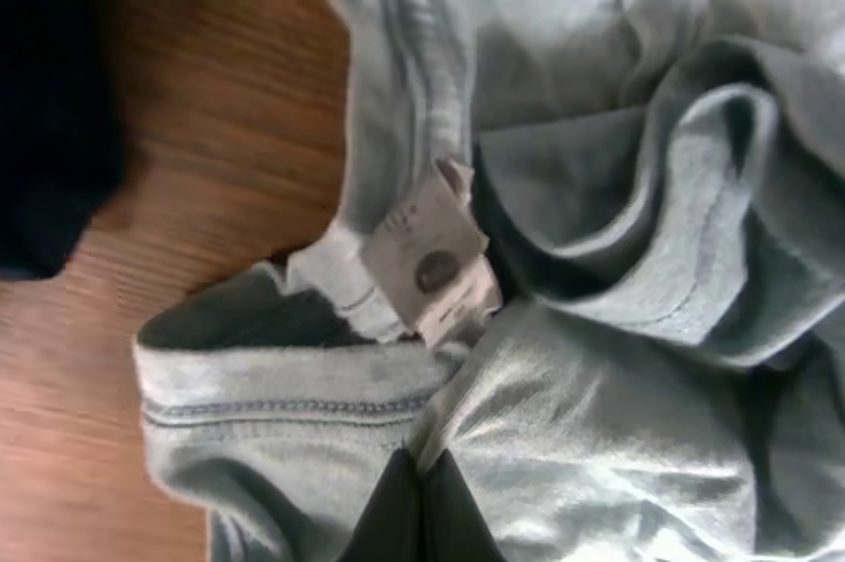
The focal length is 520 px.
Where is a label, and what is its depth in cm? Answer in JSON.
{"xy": [428, 265], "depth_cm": 10.6}
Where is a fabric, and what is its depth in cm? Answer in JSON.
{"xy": [677, 415], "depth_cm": 12.1}
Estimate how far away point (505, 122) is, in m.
0.108
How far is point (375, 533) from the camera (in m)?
0.064
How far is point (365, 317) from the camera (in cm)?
11.6
